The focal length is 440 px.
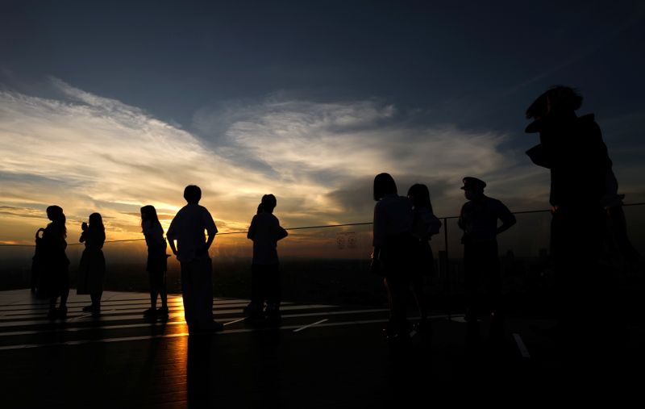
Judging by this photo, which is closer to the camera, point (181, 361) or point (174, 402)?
point (174, 402)

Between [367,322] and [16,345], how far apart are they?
4.19 m

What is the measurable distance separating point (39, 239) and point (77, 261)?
9.36 m

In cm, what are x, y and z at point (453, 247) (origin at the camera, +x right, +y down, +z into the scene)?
(245, 80, 825)

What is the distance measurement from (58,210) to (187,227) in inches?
120

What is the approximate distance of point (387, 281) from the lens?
4.29m

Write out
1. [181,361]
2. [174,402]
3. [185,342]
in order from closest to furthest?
[174,402] < [181,361] < [185,342]

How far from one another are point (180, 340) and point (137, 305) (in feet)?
16.8

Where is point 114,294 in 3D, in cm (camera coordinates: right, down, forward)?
(-623, 271, 1325)

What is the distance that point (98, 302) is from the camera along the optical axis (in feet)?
27.7

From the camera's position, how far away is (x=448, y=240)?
8.07 metres

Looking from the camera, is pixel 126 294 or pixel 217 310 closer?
pixel 217 310

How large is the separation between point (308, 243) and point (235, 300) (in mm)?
2362

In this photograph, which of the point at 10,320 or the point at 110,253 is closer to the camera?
the point at 10,320

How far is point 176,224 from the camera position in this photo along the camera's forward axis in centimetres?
565

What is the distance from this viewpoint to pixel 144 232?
23.8 ft

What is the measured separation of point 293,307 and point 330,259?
271 centimetres

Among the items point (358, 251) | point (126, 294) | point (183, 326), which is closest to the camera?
point (183, 326)

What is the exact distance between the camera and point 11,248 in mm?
16906

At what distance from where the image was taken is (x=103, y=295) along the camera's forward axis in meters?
12.8

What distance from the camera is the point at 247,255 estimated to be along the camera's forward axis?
12.5 meters

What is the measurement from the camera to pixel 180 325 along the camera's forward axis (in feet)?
20.4

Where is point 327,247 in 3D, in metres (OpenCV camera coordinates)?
(0.13, 1.08, 11.19)
